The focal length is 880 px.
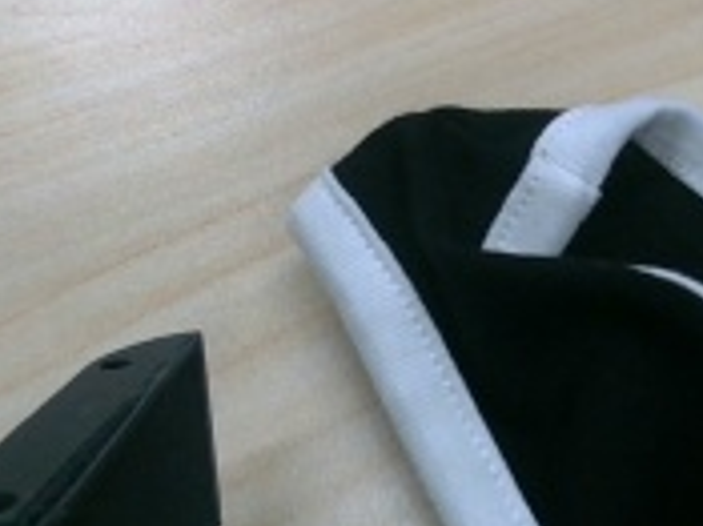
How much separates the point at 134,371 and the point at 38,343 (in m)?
0.055

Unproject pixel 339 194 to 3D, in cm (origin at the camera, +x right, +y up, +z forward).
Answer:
(-0.1, 0.9, 11.4)

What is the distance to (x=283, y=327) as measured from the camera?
0.131m

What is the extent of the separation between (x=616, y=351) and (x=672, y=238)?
36mm

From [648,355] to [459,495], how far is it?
3.0 cm

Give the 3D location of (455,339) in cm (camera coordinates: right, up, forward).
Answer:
(1.3, -0.9, 10.3)

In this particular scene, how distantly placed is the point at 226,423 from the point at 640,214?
0.069 meters

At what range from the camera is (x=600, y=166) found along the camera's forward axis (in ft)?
0.378

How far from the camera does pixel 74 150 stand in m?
0.152

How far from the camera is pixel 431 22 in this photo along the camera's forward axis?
6.27 inches

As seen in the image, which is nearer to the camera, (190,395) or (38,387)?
(190,395)

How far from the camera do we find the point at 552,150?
114 mm

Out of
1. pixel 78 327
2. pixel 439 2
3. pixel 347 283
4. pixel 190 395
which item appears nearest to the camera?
pixel 190 395

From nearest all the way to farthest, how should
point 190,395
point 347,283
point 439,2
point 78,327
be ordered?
point 190,395
point 347,283
point 78,327
point 439,2

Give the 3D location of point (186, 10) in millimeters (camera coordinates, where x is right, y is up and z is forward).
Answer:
(-29, 45, 166)

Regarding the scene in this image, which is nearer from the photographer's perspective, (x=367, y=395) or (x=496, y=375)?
(x=496, y=375)

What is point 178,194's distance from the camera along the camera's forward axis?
0.146 m

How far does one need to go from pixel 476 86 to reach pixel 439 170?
3.9cm

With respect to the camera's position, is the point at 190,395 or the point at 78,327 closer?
the point at 190,395

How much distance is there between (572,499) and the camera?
0.093 metres

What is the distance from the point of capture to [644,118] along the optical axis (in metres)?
0.125

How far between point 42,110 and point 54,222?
0.024 metres

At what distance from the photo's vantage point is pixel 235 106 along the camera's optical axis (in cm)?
15.4
